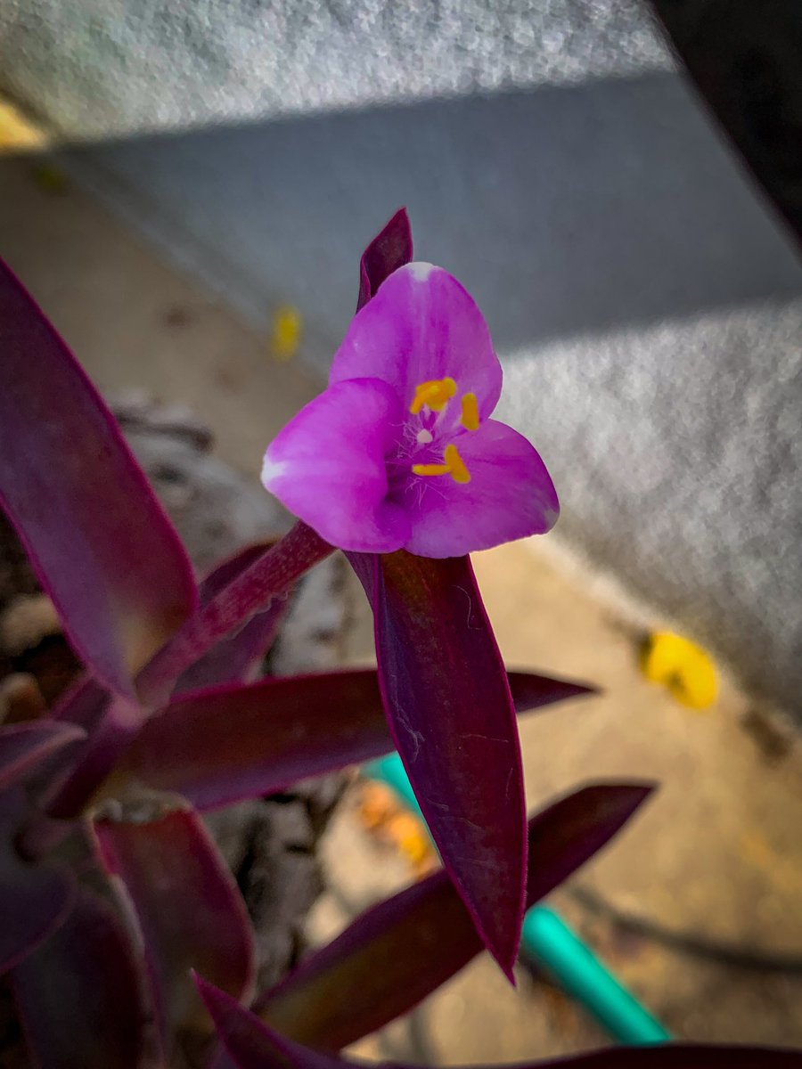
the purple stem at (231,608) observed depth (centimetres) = 14
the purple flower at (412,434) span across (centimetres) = 3
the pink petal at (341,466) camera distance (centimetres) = 11
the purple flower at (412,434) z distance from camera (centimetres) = 12
